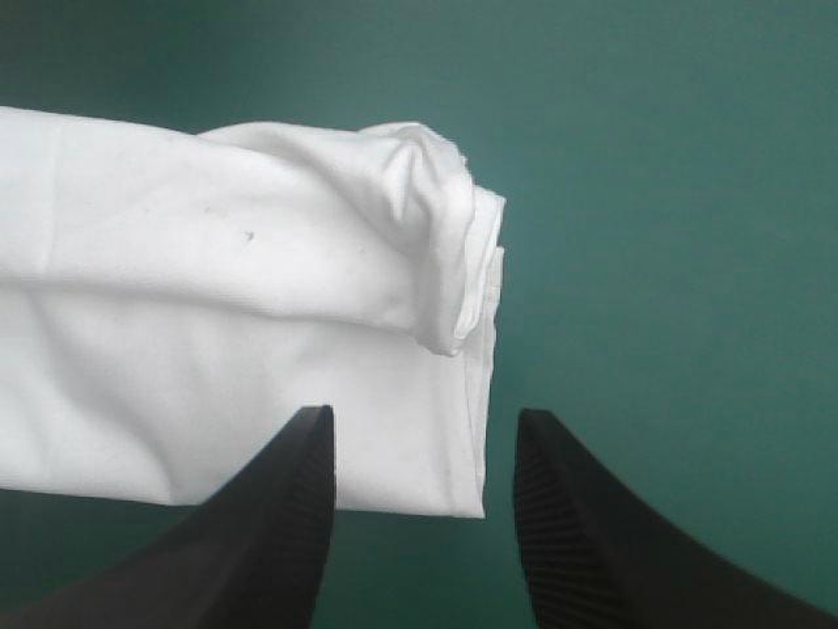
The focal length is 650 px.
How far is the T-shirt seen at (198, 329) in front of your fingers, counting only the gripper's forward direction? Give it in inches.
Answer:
4.1
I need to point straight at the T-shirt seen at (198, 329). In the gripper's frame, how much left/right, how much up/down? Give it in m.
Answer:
0.078 left and 0.022 down
